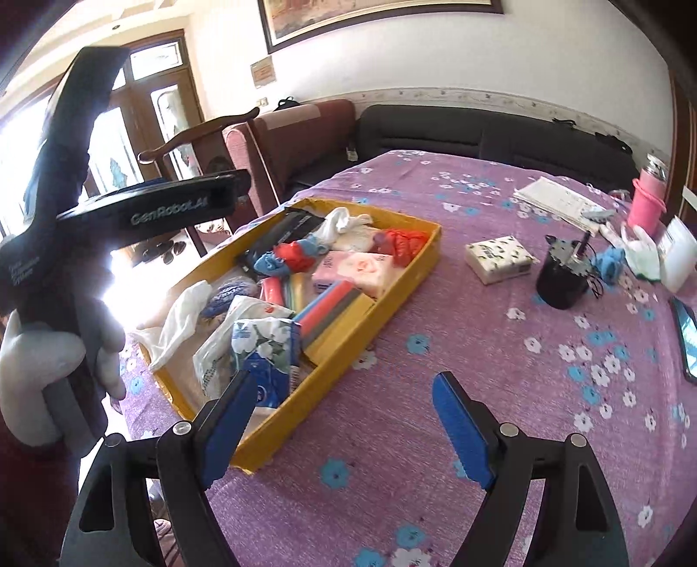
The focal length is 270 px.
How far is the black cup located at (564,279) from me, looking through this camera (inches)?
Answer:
8.1 in from the camera.
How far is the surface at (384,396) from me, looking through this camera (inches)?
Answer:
7.9 in from the camera.
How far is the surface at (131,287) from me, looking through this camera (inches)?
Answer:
79.0 in from the camera.
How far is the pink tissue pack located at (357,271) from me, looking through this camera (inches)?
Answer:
10.8 in from the camera.
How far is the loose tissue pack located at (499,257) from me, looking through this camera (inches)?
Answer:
10.4 in from the camera.
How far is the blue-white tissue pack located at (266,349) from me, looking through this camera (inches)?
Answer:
7.5 in from the camera.
